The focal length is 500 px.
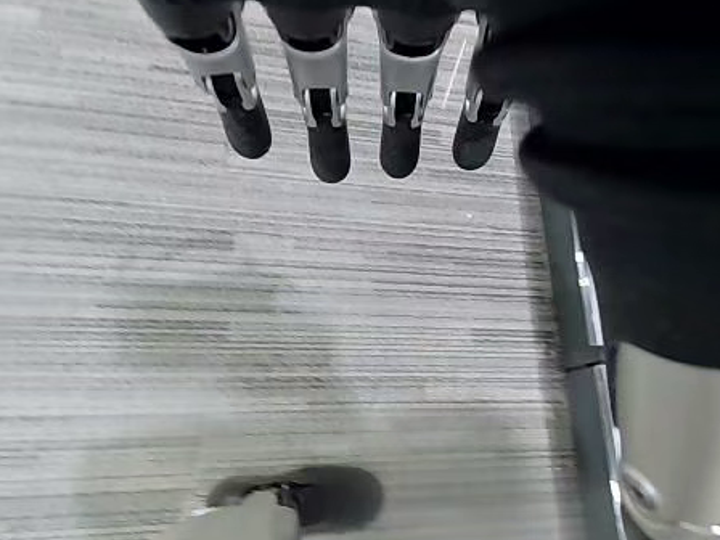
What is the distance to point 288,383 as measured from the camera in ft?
1.815

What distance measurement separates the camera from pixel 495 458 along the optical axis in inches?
22.74

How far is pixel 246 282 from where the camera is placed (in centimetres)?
56.7

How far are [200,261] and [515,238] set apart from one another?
393 mm

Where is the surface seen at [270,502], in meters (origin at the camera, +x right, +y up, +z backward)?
(-0.072, -0.188, -0.414)

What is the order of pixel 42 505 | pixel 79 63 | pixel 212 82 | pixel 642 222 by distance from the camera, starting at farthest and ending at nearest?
pixel 79 63, pixel 42 505, pixel 212 82, pixel 642 222

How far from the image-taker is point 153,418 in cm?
52.2

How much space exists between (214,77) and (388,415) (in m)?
0.484

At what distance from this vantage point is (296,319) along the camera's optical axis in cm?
57.0

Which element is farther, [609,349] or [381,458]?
[381,458]

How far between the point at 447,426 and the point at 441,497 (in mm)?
75

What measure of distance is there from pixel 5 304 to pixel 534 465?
59.5cm

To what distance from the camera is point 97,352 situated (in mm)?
526

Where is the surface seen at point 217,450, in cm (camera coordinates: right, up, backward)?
(-14.5, -18.5, -52.6)

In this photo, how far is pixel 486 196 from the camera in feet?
2.164

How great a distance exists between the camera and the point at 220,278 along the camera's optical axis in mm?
563

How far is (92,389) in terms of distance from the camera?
51.9 centimetres

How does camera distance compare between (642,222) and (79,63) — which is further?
(79,63)

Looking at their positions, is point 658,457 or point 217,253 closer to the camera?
point 658,457

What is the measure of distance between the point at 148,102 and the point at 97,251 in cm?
18.5

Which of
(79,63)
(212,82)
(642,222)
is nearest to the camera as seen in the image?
(642,222)

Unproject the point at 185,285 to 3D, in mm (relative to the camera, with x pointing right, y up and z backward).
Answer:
(-188, -16, -555)

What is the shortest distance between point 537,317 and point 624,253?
61.2 cm
